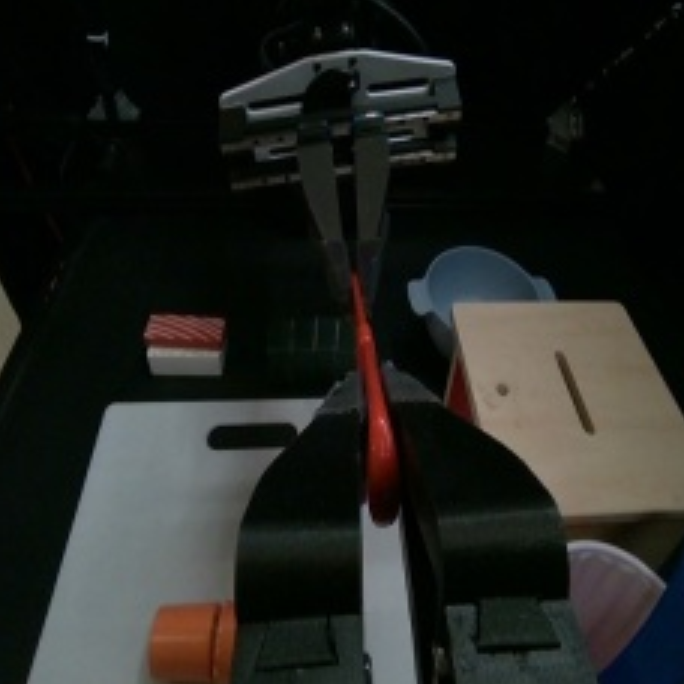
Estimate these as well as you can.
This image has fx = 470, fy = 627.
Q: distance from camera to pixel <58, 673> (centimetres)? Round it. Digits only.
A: 29
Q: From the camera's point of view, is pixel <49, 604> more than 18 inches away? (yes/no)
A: no
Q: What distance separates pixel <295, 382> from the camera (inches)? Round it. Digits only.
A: 18
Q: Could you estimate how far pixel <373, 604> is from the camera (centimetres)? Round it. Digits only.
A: 33
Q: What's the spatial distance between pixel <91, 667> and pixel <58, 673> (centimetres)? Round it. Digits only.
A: 2
